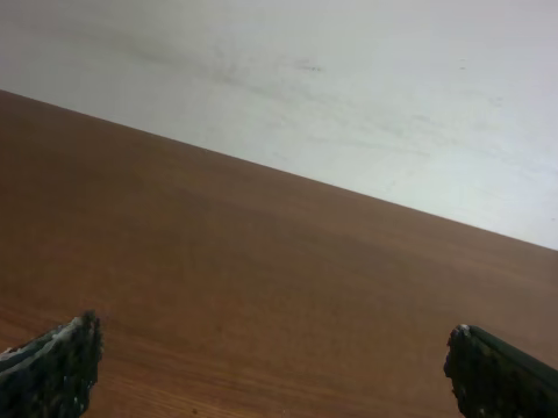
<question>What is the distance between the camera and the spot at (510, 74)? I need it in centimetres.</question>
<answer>52.3 cm</answer>
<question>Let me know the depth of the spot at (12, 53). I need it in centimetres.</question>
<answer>60.6 cm</answer>
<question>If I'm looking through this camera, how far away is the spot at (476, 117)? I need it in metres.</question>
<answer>0.554 m</answer>
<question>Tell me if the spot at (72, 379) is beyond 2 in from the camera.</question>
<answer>Yes</answer>
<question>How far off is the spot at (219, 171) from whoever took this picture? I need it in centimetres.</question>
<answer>57.5 cm</answer>
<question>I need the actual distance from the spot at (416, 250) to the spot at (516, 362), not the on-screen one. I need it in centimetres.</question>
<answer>46.2 cm</answer>
